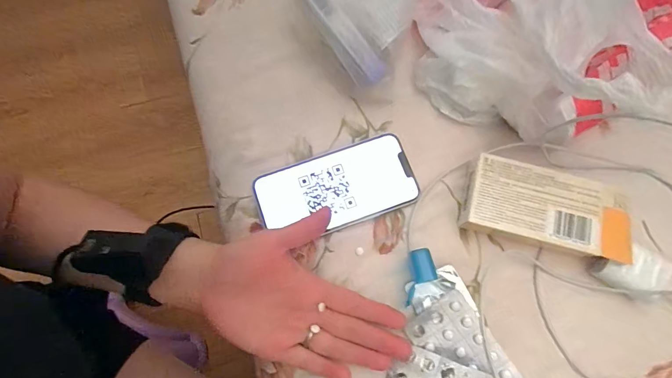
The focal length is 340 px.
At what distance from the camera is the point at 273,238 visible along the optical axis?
283mm

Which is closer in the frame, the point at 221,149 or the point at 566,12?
the point at 566,12

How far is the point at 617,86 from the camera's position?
0.218 metres

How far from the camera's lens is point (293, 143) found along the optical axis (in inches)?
12.85

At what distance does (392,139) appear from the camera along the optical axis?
12.77 inches

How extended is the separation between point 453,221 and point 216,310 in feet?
0.716

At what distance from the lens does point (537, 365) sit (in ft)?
0.920

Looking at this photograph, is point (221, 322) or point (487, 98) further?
point (487, 98)

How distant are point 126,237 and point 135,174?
70.2 cm

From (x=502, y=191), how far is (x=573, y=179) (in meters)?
0.063

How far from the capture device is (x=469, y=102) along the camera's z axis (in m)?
0.322

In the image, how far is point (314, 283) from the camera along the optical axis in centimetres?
28.2

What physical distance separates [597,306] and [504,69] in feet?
0.723

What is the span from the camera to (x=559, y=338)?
28.6 cm

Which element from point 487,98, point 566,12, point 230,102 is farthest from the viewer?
point 230,102

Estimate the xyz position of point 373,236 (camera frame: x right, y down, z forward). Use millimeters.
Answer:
(34, 43, 304)

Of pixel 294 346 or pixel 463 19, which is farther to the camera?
pixel 463 19

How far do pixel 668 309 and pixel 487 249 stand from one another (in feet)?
0.532

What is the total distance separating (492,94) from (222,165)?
266 mm

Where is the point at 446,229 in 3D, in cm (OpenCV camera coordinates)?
(10.0, 3.7, 30.9)

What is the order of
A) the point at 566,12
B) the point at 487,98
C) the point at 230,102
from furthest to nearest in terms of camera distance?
the point at 230,102 > the point at 487,98 > the point at 566,12

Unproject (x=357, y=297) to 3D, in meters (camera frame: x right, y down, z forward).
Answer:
(0.017, 0.089, 0.279)

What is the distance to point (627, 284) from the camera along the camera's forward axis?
28.4 centimetres
